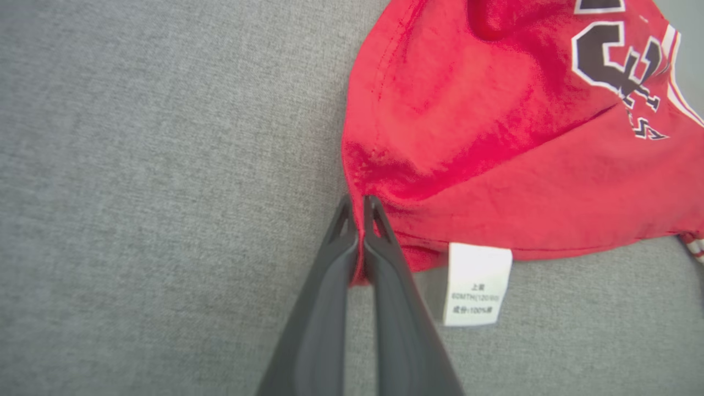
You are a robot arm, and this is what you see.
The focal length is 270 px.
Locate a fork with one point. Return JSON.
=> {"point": null}
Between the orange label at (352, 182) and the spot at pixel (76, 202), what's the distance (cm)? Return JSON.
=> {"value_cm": null}
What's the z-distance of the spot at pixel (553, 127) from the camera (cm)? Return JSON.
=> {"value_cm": 16.3}
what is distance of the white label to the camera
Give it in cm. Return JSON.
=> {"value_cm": 10.8}
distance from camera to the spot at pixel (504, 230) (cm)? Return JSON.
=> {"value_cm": 12.6}
